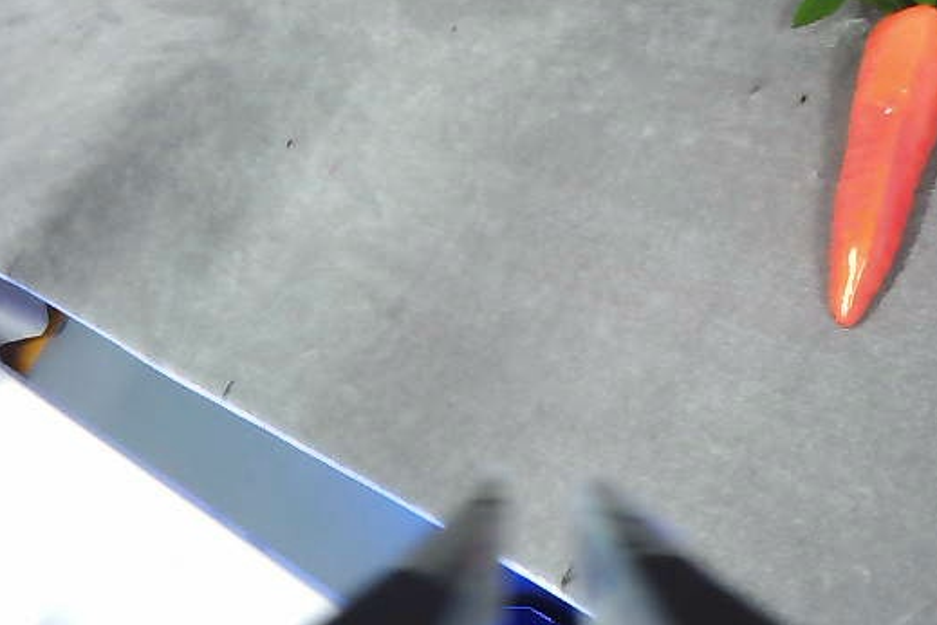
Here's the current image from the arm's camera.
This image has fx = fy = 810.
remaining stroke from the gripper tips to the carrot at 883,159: 22.4 centimeters
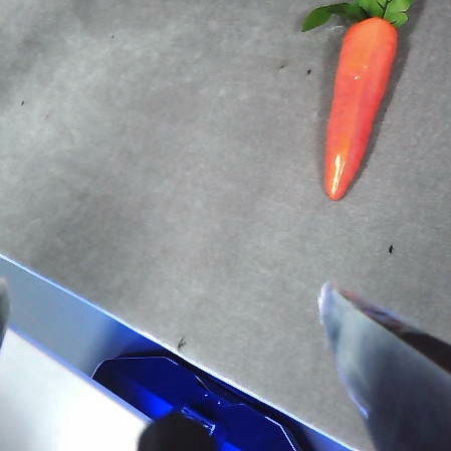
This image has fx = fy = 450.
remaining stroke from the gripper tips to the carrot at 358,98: 22.2 centimeters
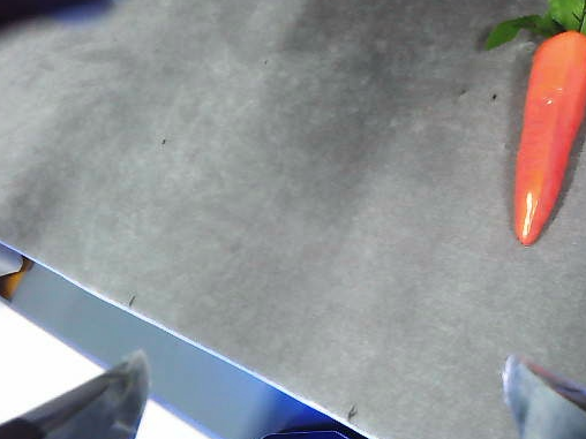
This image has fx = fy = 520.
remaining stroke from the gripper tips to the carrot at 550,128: 22.1 centimeters
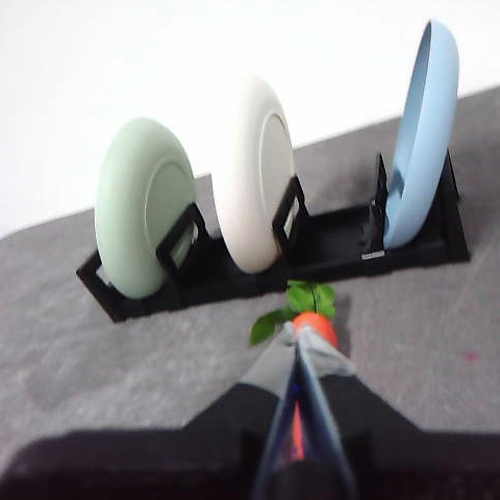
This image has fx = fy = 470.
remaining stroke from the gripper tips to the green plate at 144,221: 32.7 centimeters
